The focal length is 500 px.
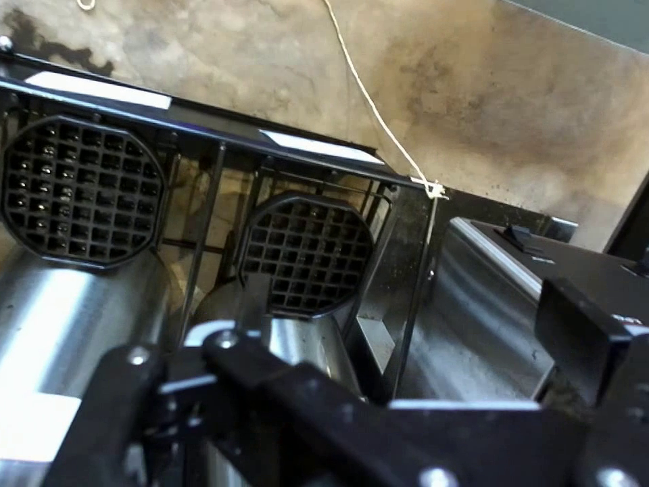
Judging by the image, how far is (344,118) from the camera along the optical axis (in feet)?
1.505

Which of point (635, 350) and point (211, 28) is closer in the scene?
point (635, 350)

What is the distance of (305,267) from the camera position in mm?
401

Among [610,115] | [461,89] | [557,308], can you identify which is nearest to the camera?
[557,308]

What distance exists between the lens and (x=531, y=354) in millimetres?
281

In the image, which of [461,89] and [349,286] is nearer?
[349,286]

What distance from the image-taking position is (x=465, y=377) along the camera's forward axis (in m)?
0.333

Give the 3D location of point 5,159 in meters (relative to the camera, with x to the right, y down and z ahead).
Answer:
(-0.213, -0.056, 0.328)

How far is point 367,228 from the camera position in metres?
0.391

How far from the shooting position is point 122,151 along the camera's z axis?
0.338 metres

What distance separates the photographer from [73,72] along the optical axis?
39.0 cm

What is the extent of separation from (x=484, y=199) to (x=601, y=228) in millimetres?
157

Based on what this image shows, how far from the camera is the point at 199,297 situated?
1.665ft

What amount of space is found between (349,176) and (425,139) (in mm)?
132

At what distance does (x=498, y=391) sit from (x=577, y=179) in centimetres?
32.5

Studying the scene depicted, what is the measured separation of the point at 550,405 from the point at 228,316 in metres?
0.263

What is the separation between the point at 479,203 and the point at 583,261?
16.0 centimetres

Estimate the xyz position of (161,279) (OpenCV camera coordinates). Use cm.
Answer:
(-15.0, 3.3, 45.5)

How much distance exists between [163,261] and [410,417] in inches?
17.13

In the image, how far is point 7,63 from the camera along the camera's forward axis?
0.348 m

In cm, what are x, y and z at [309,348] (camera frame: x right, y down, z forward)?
(-1.2, 8.7, 40.9)

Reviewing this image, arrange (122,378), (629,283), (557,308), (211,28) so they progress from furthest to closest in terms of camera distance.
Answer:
(211,28) → (629,283) → (557,308) → (122,378)

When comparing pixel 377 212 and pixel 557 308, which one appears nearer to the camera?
pixel 557 308
